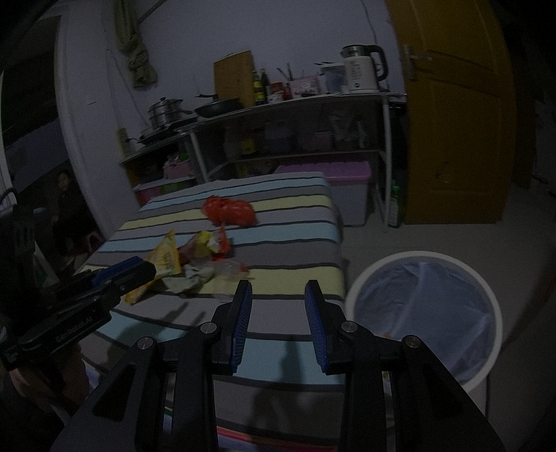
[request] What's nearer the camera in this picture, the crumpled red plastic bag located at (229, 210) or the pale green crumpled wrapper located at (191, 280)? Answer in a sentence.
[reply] Of the two, the crumpled red plastic bag located at (229, 210) and the pale green crumpled wrapper located at (191, 280), the one nearest the camera is the pale green crumpled wrapper.
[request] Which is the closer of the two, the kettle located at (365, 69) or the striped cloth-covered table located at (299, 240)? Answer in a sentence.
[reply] Of the kettle located at (365, 69) and the striped cloth-covered table located at (299, 240), the camera is closer to the striped cloth-covered table.
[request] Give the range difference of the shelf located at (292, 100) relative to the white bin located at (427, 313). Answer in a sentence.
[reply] Behind the white bin located at (427, 313), at a greater camera distance, sits the shelf located at (292, 100), by 52.6 cm.
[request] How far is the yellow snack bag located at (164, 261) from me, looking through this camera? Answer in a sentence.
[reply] The distance between the camera and the yellow snack bag located at (164, 261) comes out to 27.9 cm.
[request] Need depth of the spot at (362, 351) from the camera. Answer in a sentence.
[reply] The distance between the lens and the spot at (362, 351) is 6.3 cm.
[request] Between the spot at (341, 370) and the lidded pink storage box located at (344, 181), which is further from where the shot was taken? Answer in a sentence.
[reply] Of the lidded pink storage box located at (344, 181) and the spot at (341, 370), the one sitting further away is the lidded pink storage box located at (344, 181).
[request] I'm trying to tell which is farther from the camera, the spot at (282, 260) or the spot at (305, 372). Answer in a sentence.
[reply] In terms of distance to the camera, between the spot at (282, 260) and the spot at (305, 372) the larger belongs to the spot at (282, 260).
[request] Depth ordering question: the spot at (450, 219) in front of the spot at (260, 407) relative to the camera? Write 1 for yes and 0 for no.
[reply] 0
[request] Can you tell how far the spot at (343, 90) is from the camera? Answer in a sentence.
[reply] From the look of it, the spot at (343, 90) is 89.9 cm from the camera.
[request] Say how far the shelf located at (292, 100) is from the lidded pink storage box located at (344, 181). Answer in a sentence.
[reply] The segment joining the shelf located at (292, 100) and the lidded pink storage box located at (344, 181) has a length of 46.4 cm.
